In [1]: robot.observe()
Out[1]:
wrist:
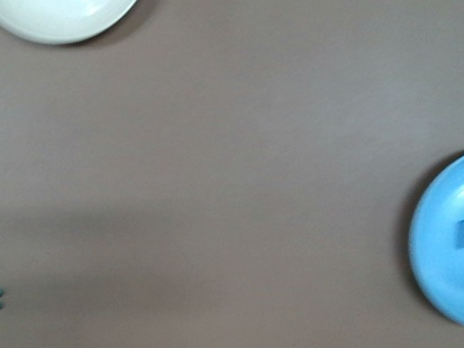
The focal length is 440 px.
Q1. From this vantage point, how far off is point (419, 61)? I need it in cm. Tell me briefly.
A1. 47.4 cm from the camera.

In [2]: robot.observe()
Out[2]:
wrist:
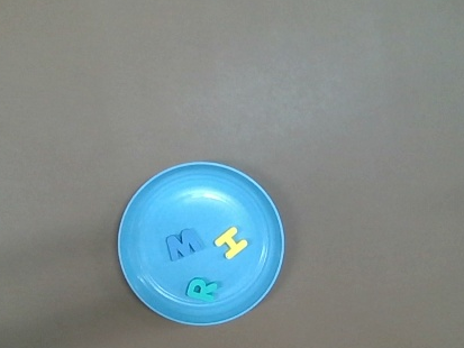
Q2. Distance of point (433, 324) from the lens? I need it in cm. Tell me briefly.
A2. It's about 55.9 cm away.

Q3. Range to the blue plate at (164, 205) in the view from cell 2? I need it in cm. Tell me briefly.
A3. Roughly 52.1 cm from the viewpoint.

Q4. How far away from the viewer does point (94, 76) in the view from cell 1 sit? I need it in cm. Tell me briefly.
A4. 46.7 cm, roughly.

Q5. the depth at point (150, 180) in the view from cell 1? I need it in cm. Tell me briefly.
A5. That's 47.1 cm.

